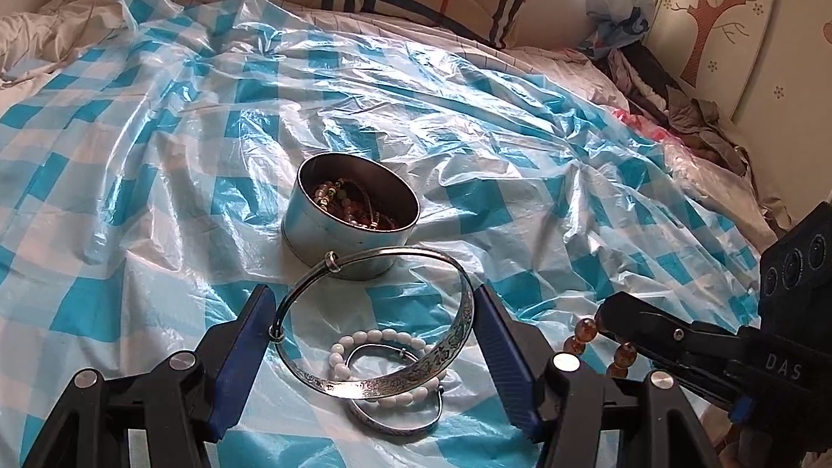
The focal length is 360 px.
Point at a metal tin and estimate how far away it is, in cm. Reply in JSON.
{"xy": [313, 233], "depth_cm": 24.6}
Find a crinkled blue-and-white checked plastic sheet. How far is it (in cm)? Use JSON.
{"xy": [110, 222], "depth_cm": 22.6}
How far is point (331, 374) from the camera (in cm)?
18.8
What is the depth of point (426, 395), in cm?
18.3
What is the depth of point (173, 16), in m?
0.623
